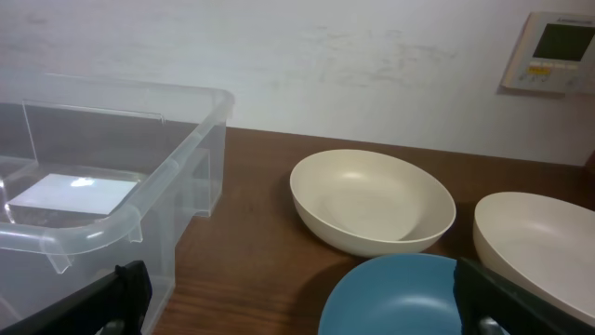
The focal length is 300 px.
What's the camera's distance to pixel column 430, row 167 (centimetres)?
Depth: 54.3 cm.
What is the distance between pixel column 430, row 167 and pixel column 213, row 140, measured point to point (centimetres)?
Close to 39.6 cm.
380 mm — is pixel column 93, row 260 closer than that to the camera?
yes
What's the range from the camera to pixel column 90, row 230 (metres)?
Roughly 0.146 m from the viewpoint.
